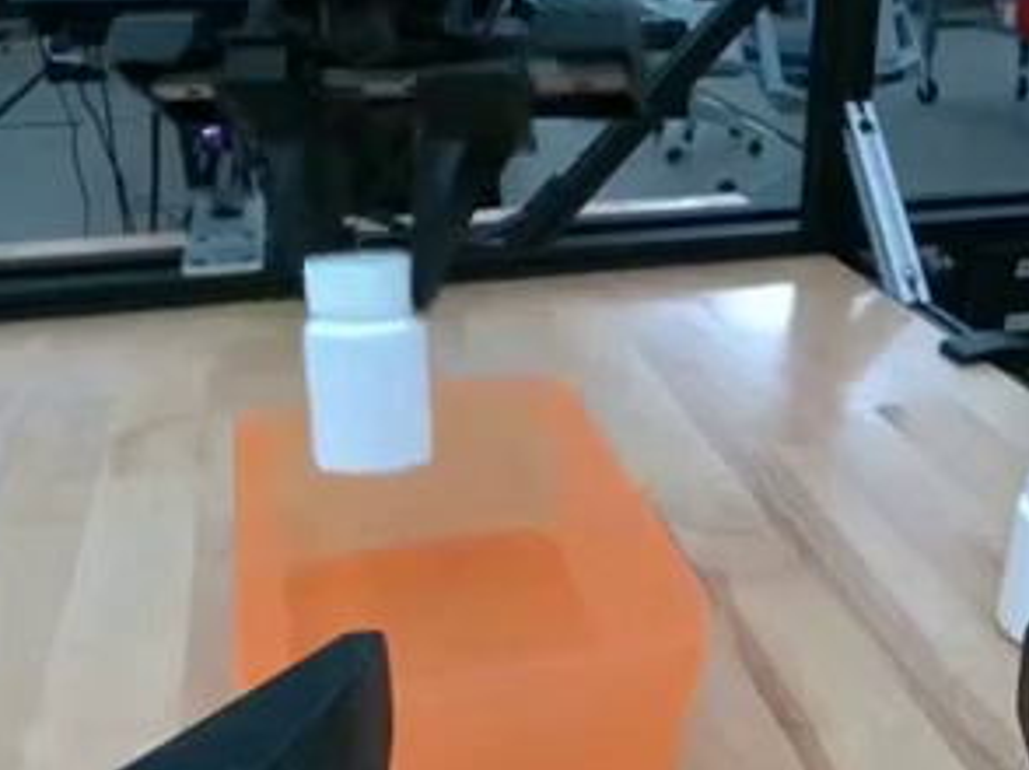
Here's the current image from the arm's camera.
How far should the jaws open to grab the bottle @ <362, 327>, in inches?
1.6 in
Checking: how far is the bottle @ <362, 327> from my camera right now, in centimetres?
36.5 cm
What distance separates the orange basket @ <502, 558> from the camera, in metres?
0.447 m
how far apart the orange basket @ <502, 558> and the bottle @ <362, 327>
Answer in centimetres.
12.2 cm
